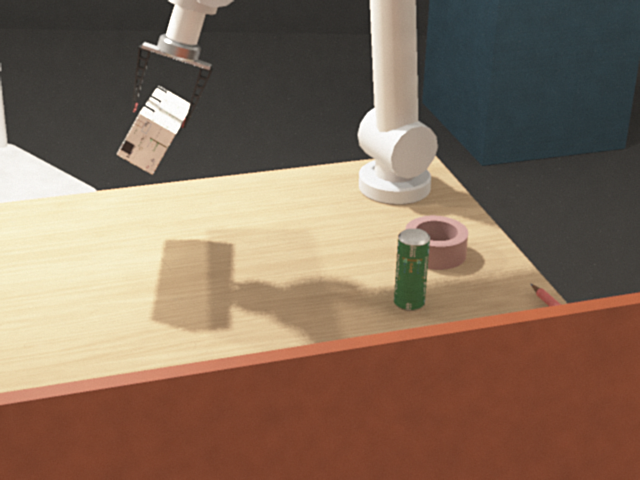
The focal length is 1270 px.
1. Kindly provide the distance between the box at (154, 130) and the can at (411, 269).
~0.48 m
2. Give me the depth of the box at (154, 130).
About 2.06 m from the camera.
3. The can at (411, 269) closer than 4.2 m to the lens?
Yep.
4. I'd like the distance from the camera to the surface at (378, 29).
2.31 m.
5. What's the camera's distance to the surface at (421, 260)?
I'd say 2.07 m.
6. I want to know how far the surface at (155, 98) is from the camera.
Looks like 2.17 m.
